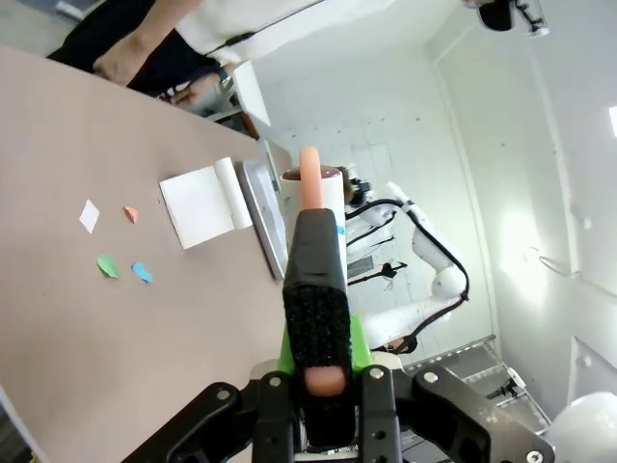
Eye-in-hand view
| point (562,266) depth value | 232 cm |
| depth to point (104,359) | 26 cm |
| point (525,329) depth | 323 cm |
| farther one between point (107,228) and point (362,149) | point (362,149) |
